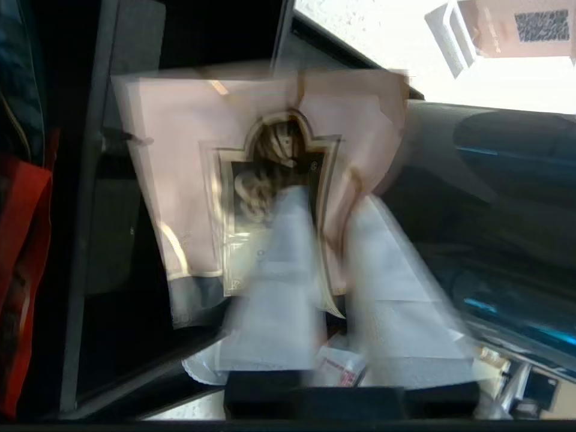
Of the spot at [90, 402] and the spot at [8, 89], the one sitting further away is the spot at [90, 402].
The spot at [364, 28] has a depth from the camera of 13 inches.
Between the spot at [335, 32] and the spot at [3, 312], the greater distance from the camera belongs to the spot at [335, 32].
The spot at [335, 32] lies at a distance from the spot at [28, 276] of about 11 inches.
The camera sees the spot at [28, 276] at a depth of 4 inches.
The spot at [4, 317] sits 4 inches from the camera.
A straight line from the spot at [8, 89] to the spot at [364, 28] would be 12 inches long.
